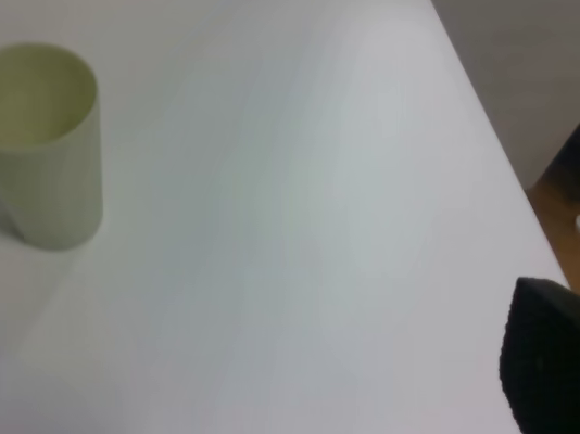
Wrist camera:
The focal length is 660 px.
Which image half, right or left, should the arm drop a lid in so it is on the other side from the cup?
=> Right
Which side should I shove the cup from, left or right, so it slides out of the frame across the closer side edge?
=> Right
